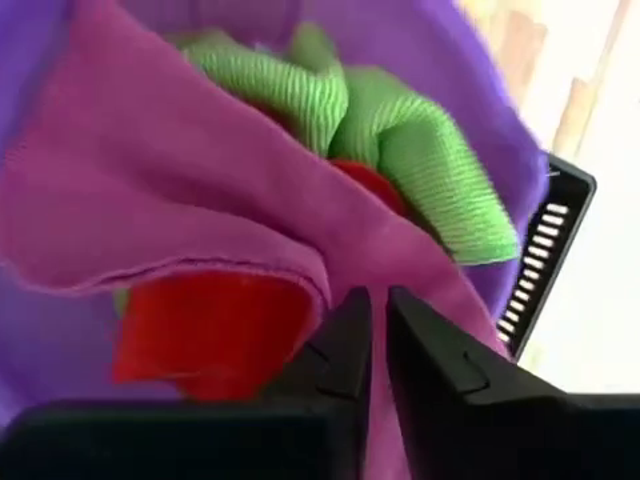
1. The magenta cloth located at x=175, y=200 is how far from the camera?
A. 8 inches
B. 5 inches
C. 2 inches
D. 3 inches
B
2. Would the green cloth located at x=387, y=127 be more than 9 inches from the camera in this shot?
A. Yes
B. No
B
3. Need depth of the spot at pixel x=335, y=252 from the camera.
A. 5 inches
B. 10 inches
A
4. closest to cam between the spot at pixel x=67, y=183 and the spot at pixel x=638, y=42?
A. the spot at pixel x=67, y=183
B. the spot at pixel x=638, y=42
A
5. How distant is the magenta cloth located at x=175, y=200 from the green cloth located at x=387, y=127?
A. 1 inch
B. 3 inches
B
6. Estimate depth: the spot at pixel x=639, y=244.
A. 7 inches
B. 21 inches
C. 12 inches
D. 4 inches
C
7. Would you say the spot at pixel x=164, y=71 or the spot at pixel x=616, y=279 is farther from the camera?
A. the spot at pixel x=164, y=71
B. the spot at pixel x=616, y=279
B
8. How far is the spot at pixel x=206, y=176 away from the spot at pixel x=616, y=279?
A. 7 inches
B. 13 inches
B
